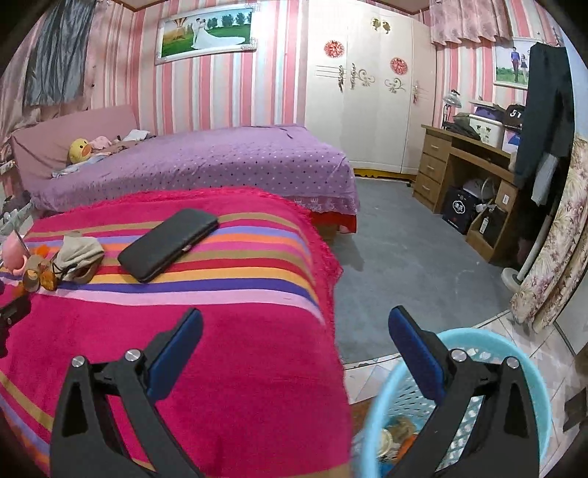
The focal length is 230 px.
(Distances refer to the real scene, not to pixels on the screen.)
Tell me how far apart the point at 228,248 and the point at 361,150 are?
2.382m

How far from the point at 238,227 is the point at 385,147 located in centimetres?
247.0

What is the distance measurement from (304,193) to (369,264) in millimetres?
492

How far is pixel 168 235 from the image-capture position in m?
0.284

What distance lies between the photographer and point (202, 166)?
2.910 feet

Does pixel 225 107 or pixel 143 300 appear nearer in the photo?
pixel 143 300

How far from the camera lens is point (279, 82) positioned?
7.518ft

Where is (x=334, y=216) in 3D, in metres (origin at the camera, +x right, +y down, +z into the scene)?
(0.189, -0.123, 1.070)

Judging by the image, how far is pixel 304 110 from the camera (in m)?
2.110

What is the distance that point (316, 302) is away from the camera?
27.9 cm

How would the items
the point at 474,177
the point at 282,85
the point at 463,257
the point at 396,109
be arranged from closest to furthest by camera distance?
the point at 463,257
the point at 474,177
the point at 396,109
the point at 282,85

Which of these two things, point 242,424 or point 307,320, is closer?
point 242,424

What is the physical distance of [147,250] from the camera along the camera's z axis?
257 millimetres

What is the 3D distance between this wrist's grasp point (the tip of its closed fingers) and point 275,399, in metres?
0.084

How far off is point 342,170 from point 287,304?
33.38 inches

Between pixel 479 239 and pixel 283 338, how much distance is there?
168.9 centimetres

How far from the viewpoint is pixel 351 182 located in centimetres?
96.9

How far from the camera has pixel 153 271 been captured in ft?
0.766

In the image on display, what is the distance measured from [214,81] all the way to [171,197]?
2.686m

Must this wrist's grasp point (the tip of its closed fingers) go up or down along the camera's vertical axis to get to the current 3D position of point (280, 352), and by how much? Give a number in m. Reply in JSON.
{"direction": "down", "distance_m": 0.058}

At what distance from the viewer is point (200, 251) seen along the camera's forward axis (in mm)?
282

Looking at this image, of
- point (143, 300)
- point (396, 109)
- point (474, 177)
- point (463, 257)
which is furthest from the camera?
point (396, 109)

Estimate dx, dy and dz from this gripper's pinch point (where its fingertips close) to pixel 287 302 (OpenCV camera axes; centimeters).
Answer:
(-0.8, 2.6, 9.9)

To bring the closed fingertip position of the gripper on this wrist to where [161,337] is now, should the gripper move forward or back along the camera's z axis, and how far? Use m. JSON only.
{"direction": "back", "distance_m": 0.049}

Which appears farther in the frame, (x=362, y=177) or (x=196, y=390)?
(x=362, y=177)

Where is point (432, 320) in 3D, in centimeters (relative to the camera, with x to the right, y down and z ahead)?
(58.4, 33.6, 79.2)

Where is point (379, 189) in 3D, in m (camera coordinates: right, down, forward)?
(0.860, -0.531, 2.140)
